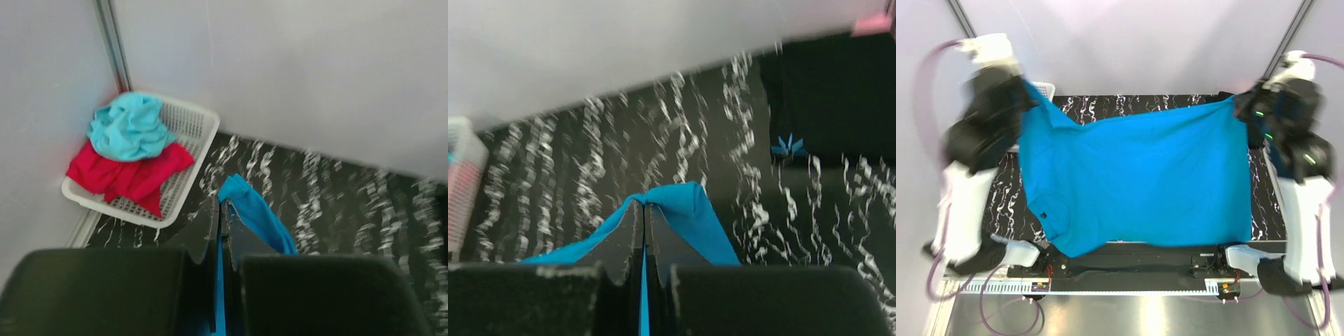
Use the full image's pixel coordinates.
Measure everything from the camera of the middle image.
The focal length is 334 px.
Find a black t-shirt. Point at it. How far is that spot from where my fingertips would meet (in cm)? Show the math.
Where the fingertips would meet: pixel (643, 207), depth: about 14.9 cm
Black t-shirt: pixel (836, 109), depth: about 54.2 cm
Ahead = object depth - fingertip depth = 54.2 - 14.9 = 39.3 cm
Right of the fingertips: about 31.0 cm
Down from the fingertips: about -11.0 cm
Straight-line distance = sqrt(ahead^2 + right^2 + down^2) = sqrt(39.3^2 + 31.0^2 + (-11.0)^2) = 51.2 cm
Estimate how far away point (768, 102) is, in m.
0.646
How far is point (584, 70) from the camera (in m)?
0.738
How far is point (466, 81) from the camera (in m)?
0.745
